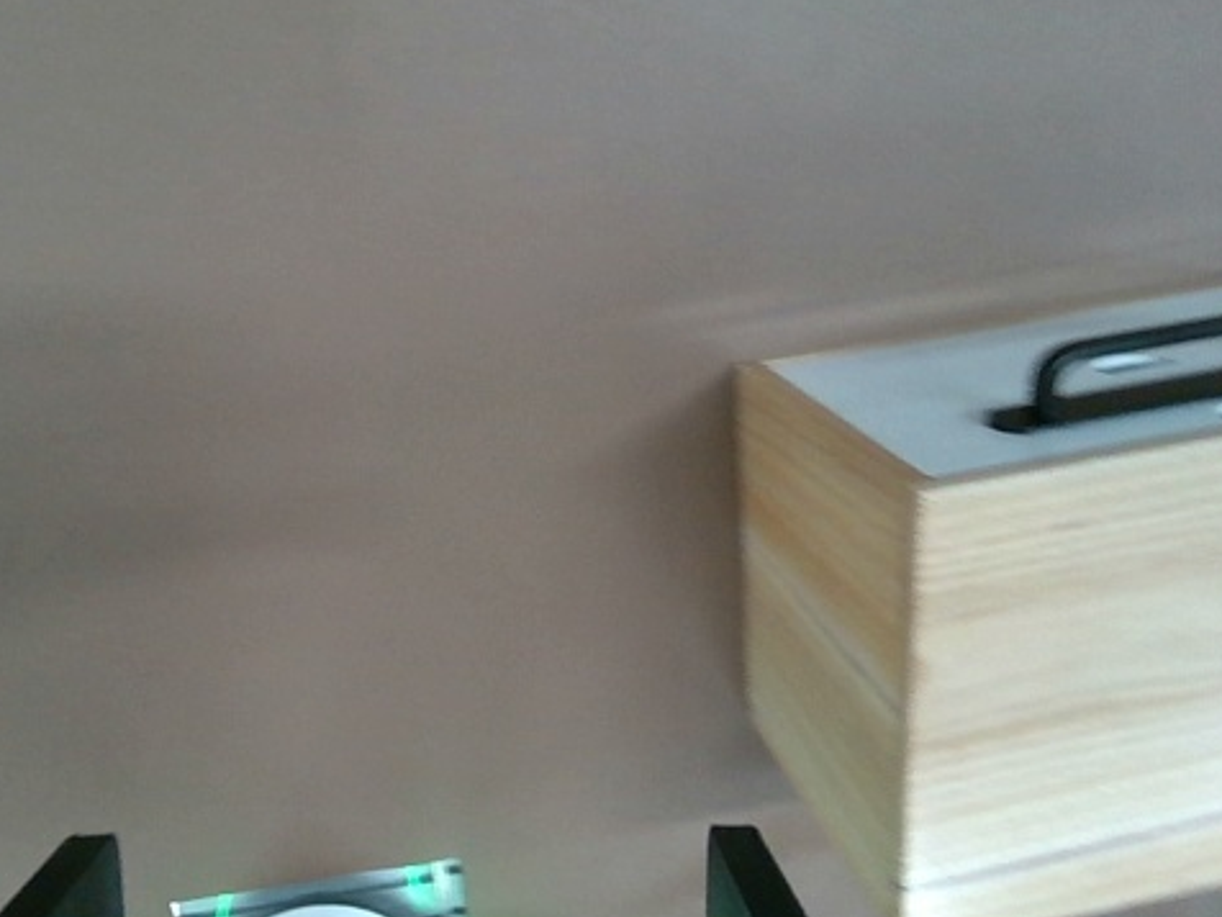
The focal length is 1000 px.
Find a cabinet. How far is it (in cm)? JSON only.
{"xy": [1041, 669], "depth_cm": 44.6}
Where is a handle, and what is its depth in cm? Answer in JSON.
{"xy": [1156, 355], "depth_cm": 50.0}
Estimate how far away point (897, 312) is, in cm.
58.9
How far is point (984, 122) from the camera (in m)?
0.553
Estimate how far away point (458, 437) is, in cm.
58.0
